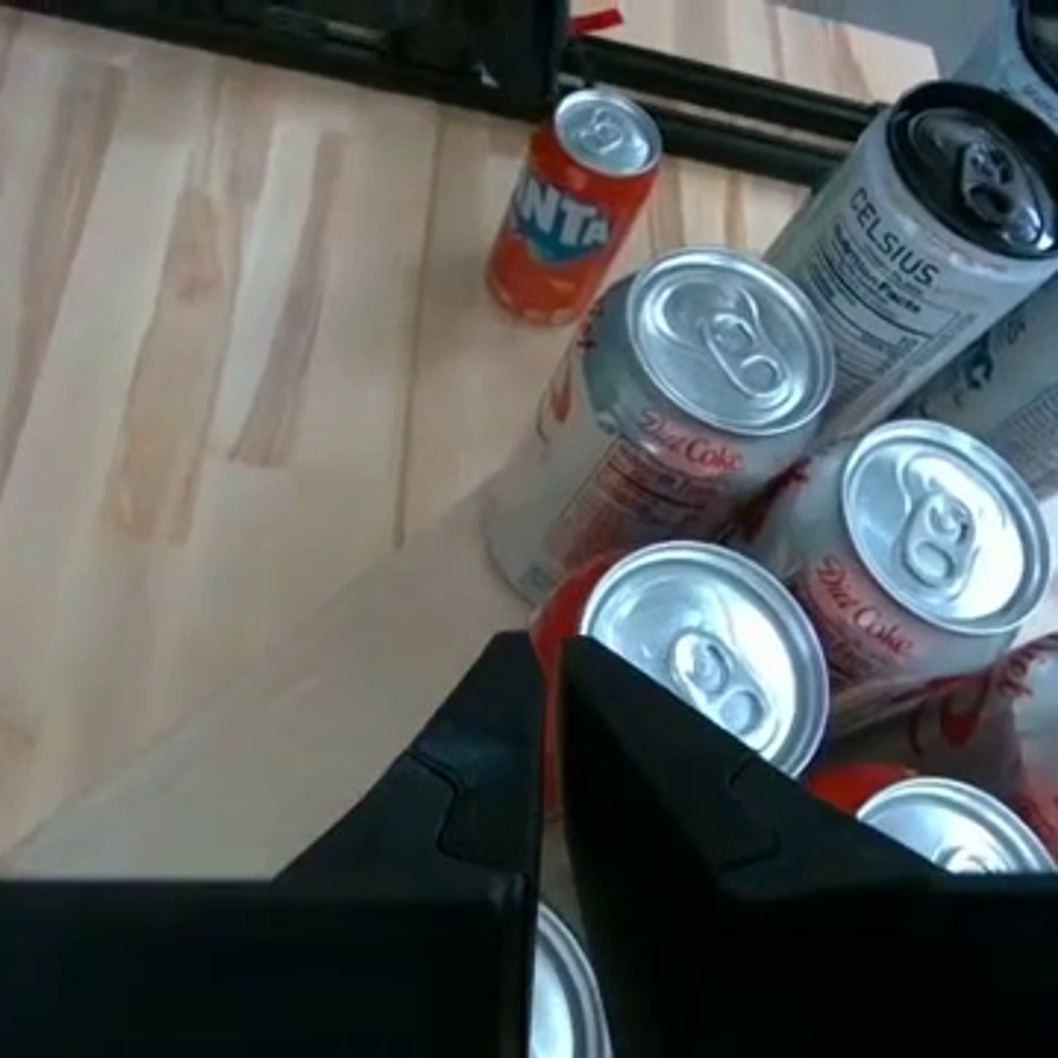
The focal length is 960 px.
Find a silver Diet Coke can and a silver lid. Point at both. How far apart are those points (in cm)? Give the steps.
Silver Diet Coke can: pixel (897, 530), depth ≈ 21.6 cm
Silver lid: pixel (695, 615), depth ≈ 19.4 cm
Difference across the image ≈ 5.4 cm
Depth difference = 21.6 - 19.4 = 2.2 cm
Distance = √(difference across the image² + depth difference²) = √(5.4² + 2.2²) = 5.8 cm
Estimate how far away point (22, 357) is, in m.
0.471
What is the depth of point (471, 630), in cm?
31.0
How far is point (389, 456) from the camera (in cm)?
49.4
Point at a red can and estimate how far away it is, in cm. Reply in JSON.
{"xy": [589, 171], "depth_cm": 44.7}
